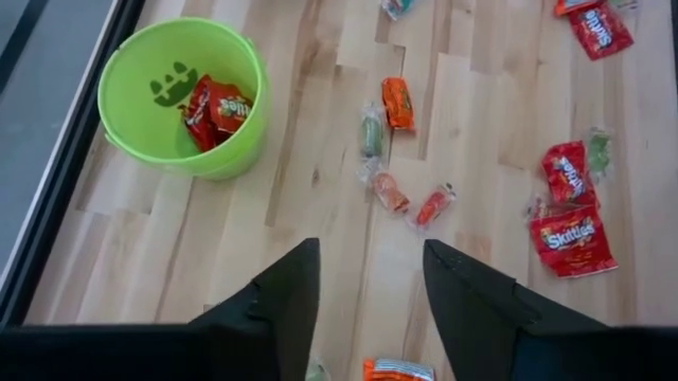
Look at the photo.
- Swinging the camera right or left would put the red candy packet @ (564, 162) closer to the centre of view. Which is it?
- Right
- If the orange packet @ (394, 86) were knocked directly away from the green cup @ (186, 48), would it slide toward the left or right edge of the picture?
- Right
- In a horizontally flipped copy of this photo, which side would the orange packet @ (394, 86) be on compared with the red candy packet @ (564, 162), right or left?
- Right
